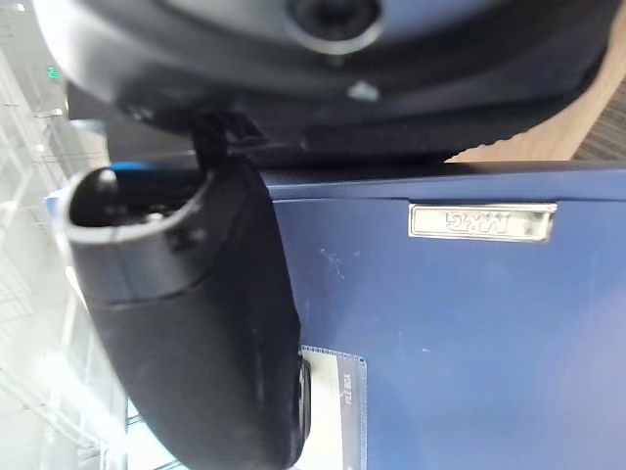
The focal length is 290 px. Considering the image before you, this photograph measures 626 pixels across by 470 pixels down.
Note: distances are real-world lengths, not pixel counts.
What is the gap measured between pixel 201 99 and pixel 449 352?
9.0cm

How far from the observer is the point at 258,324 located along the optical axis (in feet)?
0.206

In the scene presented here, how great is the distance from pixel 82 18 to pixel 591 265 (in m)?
0.107

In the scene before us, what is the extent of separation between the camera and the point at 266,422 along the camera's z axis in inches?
2.60

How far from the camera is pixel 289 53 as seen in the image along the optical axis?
0.140 ft

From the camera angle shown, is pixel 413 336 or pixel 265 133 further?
pixel 413 336

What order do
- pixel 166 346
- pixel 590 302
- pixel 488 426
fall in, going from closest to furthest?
pixel 166 346
pixel 590 302
pixel 488 426

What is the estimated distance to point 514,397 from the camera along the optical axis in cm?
8.7

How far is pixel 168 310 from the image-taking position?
0.156 feet

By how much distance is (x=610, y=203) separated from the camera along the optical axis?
0.067 m

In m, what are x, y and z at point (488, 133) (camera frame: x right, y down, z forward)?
(0.035, -0.022, 0.061)

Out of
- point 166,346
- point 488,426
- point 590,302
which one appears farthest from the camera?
point 488,426

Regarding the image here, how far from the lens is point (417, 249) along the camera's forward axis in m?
0.078

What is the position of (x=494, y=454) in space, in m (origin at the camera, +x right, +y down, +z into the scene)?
(0.059, 0.073, 0.100)

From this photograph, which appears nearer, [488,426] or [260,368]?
[260,368]

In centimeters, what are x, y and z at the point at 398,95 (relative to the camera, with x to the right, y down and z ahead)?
(1.3, -2.4, 4.9)

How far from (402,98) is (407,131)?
0.44 inches

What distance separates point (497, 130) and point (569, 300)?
0.047 meters

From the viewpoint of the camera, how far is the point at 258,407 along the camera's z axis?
63 millimetres

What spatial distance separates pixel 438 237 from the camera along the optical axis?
2.97 inches

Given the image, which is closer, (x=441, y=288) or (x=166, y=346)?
(x=166, y=346)

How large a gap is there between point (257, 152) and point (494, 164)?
5.8 cm

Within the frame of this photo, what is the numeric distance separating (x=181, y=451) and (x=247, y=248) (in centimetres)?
4.6
